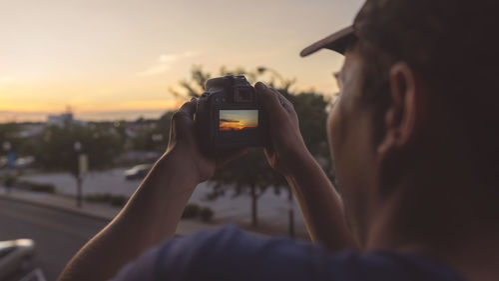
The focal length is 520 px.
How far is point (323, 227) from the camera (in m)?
0.620
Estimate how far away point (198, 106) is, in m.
0.702
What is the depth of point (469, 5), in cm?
42.1
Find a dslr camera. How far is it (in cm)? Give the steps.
Position in the image: (230, 116)
Edges: (229, 75), (230, 148)
Apparent size = sqrt((230 - 229)^2 + (148 - 75)^2) = 73 px
True size: about 10.0 cm
Depth = focal length * true size / apparent size = 520 * 10.0 / 73 = 71.2 cm
